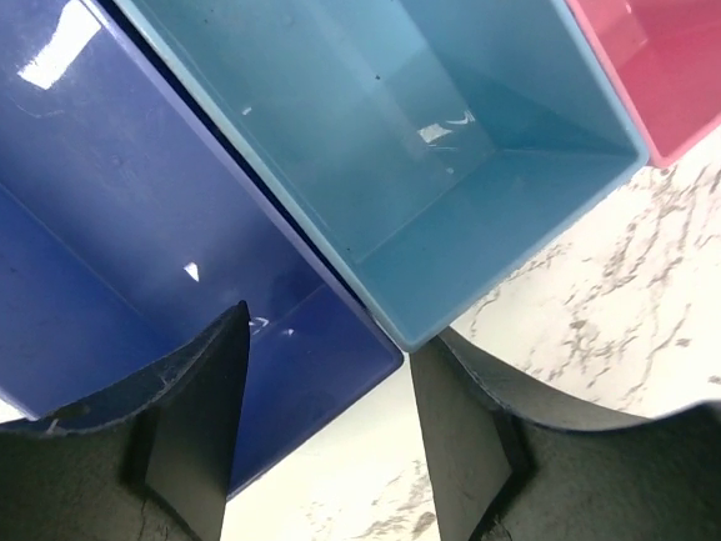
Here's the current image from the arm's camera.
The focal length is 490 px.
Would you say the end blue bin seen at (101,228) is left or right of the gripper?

left

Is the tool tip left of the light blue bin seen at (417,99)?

yes

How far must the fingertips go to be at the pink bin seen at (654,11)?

6.0 inches

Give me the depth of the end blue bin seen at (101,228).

6.5 inches

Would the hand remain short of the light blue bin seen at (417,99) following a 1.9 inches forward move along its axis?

yes

